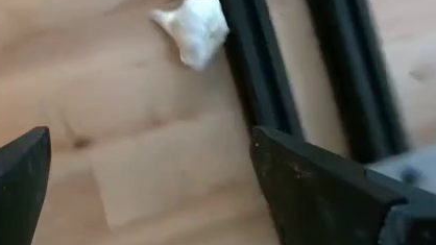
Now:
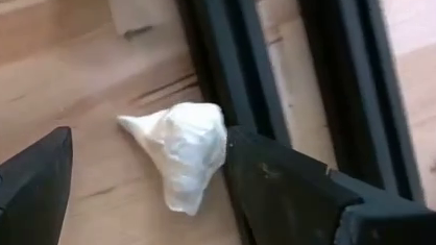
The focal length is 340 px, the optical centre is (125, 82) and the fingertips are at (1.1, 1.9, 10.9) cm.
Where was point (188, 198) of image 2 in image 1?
[195, 54]
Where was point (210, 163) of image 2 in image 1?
[211, 31]
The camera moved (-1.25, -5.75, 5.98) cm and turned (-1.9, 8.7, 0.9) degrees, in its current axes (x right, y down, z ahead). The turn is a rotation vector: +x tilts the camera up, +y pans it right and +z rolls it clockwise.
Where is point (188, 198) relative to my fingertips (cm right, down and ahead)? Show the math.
Match in image 1: (195, 54)
Lens distortion: small
With the camera's turn undone = (195, 54) rotated by (1.9, -8.7, -0.9) degrees = (142, 43)
Parallax in y = 43 - 198 = -155 px
Pixels from centre = 43 - 82 = -39 px
Depth = (focal length * move down - pixels from centre * move ahead) / parallax = (340 * (-5.75) - (-39) * 5.98) / (-155) = (-1955 - (-233.22)) / (-155) = -1721.78 / (-155) = 11.1 cm
Right of the camera = (x - centre x) * depth / focal length = (188 - 125) * 11.1 / 340 = 2.1 cm
Down from the camera = (y - centre y) * depth / focal length = (198 - 82) * 11.1 / 340 = 3.8 cm
Offset = (right, down, depth) - fingertips = (2.1, 3.8, 11.1) - (1.1, 1.9, 10.9) = (1.0, 1.9, 0.2) cm
Is that point where the fingertips would close? no
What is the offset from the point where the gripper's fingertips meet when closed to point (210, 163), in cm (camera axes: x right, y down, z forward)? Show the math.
Match in image 1: (211, 31)
Lens distortion: small
With the camera's turn undone = (211, 31) rotated by (1.9, -8.7, -0.9) degrees = (157, 20)
Parallax in y = 20 - 163 = -143 px
Pixels from centre = 20 - 82 = -62 px
Depth = (focal length * move down - pixels from centre * move ahead) / parallax = (340 * (-5.75) - (-62) * 5.98) / (-143) = (-1955 - (-370.76)) / (-143) = -1584.24 / (-143) = 11.1 cm
Right of the camera = (x - centre x) * depth / focal length = (210 - 125) * 11.1 / 340 = 2.8 cm
Down from the camera = (y - centre y) * depth / focal length = (163 - 82) * 11.1 / 340 = 2.6 cm
Offset = (right, down, depth) - fingertips = (2.8, 2.6, 11.1) - (1.1, 1.9, 10.9) = (1.7, 0.7, 0.2) cm
Is that point where the fingertips would close? yes
